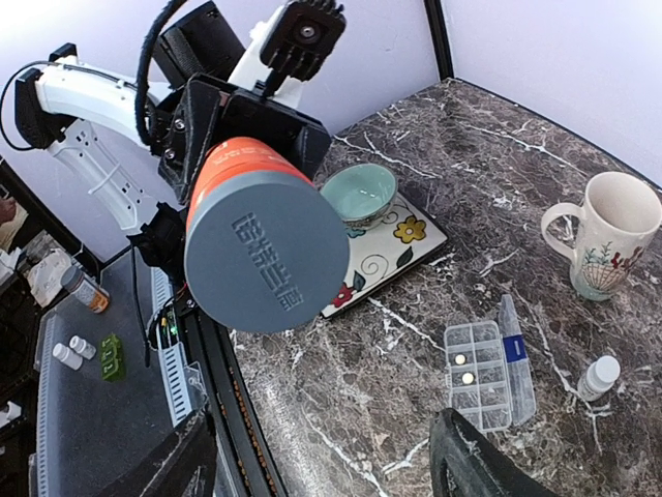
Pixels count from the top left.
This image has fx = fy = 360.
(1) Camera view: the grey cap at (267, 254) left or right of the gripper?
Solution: Left for the grey cap at (267, 254).
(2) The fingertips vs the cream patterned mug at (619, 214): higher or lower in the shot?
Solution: In the shot, the fingertips appear lower than the cream patterned mug at (619, 214).
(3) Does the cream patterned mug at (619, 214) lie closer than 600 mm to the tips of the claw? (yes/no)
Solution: Yes
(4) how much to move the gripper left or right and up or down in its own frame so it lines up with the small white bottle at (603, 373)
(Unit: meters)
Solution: To line the gripper up with the small white bottle at (603, 373) in its own frame, it should move 0.269 m right and 0.128 m down.
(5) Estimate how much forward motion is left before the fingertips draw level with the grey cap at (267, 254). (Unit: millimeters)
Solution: The grey cap at (267, 254): 30 mm.
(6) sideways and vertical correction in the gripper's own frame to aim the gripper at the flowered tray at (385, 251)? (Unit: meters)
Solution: To line the gripper up with the flowered tray at (385, 251) in its own frame, it should move 0.089 m right and 0.131 m down.
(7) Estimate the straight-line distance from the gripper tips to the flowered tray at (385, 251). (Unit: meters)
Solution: The fingertips are 0.420 m from the flowered tray at (385, 251).
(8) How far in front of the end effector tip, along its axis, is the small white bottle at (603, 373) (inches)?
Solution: Looks like 4.5 in.
